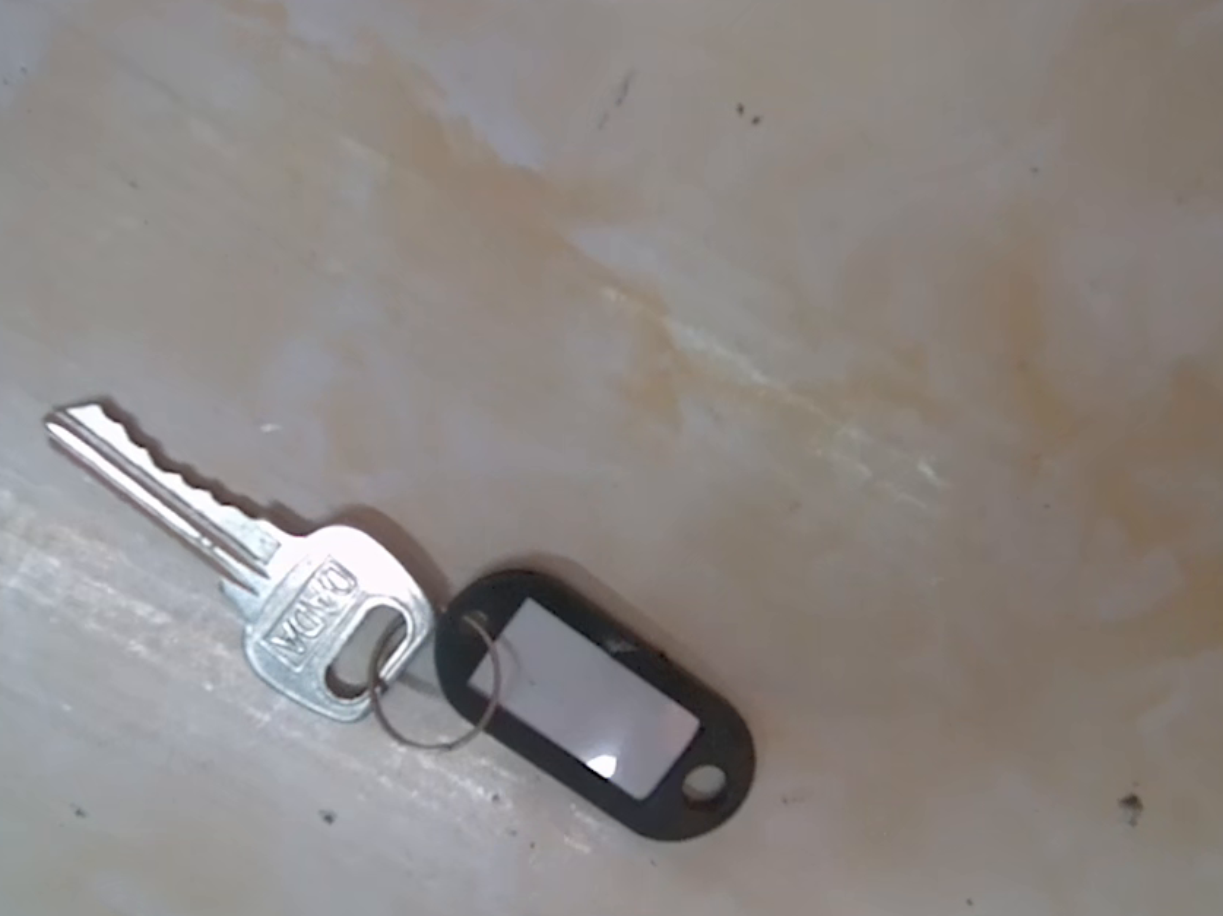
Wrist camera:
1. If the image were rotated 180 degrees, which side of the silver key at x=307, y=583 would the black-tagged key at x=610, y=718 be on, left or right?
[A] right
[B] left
[B]
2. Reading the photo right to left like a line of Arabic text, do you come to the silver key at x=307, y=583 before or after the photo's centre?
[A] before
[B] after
[B]
